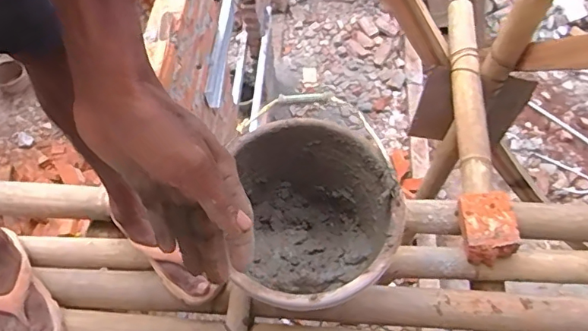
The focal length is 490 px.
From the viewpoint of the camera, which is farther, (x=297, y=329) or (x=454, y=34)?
(x=454, y=34)

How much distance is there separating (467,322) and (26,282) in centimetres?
69.3

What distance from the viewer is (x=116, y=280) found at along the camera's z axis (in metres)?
0.840

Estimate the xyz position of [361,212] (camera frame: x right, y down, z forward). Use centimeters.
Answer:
(10.6, 7.5, 78.1)

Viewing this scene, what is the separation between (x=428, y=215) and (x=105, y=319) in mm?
564

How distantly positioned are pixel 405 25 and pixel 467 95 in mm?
201

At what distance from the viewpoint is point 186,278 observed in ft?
2.536

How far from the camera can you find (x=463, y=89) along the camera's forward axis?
1.028 m

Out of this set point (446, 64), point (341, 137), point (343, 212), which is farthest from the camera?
point (446, 64)

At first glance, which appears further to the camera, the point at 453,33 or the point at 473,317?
the point at 453,33

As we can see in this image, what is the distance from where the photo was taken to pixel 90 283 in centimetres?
83.4

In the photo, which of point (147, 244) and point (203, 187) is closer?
point (203, 187)

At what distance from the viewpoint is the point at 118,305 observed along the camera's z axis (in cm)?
82.3

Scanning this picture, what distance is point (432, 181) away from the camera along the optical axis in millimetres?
1443

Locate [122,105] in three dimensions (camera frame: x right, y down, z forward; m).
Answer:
(-0.099, -0.035, 0.286)

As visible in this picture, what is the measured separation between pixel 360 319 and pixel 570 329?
32.2 centimetres

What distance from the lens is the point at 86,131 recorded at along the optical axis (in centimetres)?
30.7

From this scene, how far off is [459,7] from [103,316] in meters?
0.979

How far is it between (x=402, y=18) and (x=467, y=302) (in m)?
0.594

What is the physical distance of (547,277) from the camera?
804 mm

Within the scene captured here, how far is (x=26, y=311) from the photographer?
2.479ft

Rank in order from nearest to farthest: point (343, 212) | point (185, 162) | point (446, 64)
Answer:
point (185, 162) → point (343, 212) → point (446, 64)

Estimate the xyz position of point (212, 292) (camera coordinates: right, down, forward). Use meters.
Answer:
(-0.130, 0.203, 0.788)
